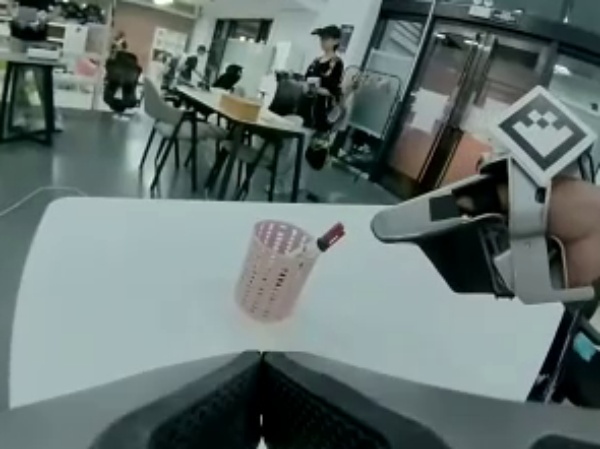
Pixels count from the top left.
The holder is approximately 0.071m in width.
The actual length of the holder is close to 0.128m.
